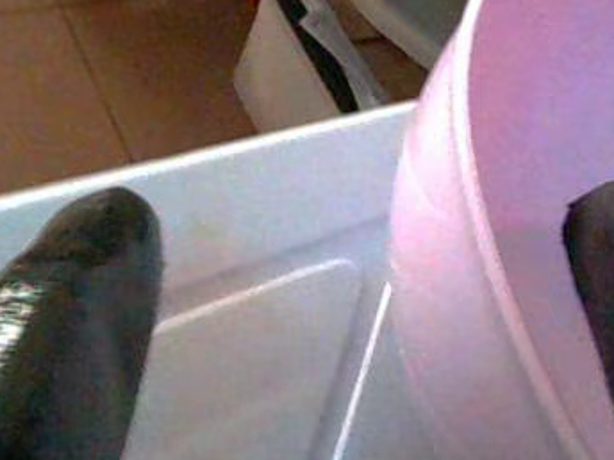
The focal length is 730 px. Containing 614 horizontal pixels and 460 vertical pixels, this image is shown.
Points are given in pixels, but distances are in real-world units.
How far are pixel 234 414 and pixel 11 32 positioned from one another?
955 millimetres

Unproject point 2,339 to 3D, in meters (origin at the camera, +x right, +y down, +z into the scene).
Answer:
(-0.027, 0.010, 0.065)

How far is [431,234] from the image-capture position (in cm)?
10.2

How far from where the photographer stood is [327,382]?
13.9 cm

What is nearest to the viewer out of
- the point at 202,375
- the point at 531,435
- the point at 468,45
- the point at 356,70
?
the point at 531,435

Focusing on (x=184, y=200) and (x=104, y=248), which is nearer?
(x=104, y=248)

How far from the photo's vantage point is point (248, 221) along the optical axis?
147 millimetres

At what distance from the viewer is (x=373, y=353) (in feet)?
0.475

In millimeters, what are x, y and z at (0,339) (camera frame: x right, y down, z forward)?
(-27, 10, 65)

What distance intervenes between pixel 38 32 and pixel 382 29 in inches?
18.56

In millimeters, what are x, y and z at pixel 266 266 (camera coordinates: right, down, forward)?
(-8, 7, 145)

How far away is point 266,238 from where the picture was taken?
0.147 m

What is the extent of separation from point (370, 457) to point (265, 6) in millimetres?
875

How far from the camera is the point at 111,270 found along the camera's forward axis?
0.267 ft

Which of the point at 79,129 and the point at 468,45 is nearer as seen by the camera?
the point at 468,45

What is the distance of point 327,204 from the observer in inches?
6.16

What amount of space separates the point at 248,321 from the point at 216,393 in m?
0.015

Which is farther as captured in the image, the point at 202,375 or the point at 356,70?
the point at 356,70

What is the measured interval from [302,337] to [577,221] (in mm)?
61

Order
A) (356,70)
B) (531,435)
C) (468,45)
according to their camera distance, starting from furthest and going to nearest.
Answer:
1. (356,70)
2. (468,45)
3. (531,435)

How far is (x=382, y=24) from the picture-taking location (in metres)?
0.850

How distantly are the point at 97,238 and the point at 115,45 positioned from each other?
38.81 inches

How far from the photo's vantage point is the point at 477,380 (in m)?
0.090
